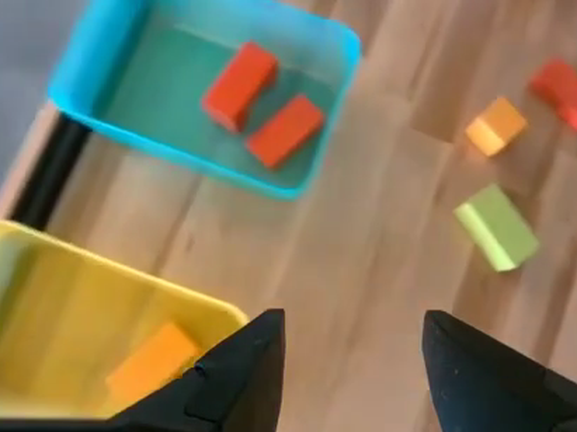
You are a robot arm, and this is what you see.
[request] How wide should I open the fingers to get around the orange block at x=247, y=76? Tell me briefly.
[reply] Somewhere near 0.031 m.
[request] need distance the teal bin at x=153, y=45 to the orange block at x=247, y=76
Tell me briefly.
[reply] Straight line: 0.095 m.
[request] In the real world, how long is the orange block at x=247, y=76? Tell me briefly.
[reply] close to 0.064 m
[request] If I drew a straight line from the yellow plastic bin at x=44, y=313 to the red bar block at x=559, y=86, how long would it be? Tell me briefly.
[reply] approx 0.446 m
